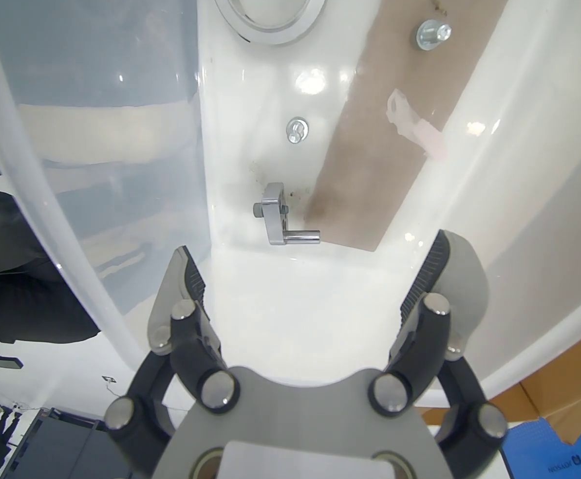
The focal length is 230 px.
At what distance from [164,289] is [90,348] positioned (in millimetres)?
2657

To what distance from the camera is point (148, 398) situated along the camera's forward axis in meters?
0.07

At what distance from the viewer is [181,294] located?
0.310 feet

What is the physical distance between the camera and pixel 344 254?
0.634 ft

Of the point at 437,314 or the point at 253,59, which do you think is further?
the point at 253,59

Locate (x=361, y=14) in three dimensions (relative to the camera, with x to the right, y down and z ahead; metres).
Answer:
(0.033, -0.106, 0.100)

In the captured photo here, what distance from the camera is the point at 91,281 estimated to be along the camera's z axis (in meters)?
0.08

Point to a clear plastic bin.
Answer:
(98,192)

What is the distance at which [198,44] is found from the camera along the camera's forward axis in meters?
0.11

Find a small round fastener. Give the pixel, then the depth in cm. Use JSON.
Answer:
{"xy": [298, 129], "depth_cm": 13.4}

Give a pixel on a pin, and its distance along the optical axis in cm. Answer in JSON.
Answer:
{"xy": [280, 222], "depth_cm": 14.9}

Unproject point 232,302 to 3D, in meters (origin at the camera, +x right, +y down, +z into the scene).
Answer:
(-0.058, 0.065, 0.242)

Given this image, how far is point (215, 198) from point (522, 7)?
20.0 cm

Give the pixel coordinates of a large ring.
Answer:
(269,12)

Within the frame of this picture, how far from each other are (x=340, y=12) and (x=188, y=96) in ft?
0.28

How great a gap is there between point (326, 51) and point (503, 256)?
0.21 m

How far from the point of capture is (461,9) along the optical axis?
0.309 feet

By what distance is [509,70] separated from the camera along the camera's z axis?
108mm

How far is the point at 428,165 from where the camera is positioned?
0.470ft

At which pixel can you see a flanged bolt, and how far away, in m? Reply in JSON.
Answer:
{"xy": [433, 34], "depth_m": 0.094}

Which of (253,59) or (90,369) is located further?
(90,369)

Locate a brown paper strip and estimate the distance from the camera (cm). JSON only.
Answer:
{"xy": [371, 162], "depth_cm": 14.4}

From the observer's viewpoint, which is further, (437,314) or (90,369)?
(90,369)
